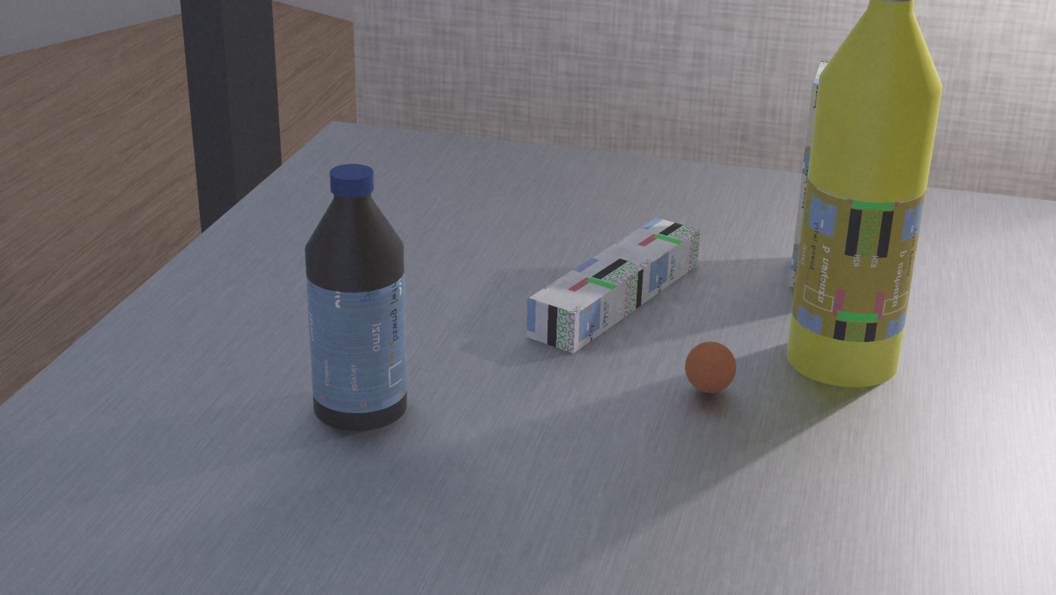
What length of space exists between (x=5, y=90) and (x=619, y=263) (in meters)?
3.451

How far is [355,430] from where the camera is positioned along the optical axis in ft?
3.332

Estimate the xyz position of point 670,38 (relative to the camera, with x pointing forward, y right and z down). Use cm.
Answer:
(157.4, 16.1, -29.1)

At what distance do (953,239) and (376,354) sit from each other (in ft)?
2.075

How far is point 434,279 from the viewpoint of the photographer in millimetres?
1243

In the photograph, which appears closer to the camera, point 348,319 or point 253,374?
point 348,319

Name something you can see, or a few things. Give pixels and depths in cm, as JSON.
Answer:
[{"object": "bottle", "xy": [356, 308], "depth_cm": 97.1}, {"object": "ball", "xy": [710, 367], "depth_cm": 105.1}]

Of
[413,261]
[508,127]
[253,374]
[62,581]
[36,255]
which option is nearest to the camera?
[62,581]

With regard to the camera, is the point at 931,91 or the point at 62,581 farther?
the point at 931,91

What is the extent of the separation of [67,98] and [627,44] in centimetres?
293.9

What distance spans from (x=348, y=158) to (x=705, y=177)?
0.381m

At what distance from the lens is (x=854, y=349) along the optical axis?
3.518 ft

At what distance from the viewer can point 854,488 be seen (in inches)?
37.92

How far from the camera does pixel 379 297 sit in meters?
0.974

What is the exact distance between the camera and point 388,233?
0.975 m

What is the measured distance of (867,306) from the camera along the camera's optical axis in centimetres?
105.5

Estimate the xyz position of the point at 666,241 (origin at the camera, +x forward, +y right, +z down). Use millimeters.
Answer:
(1237, 122, -50)

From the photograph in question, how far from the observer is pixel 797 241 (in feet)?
4.010
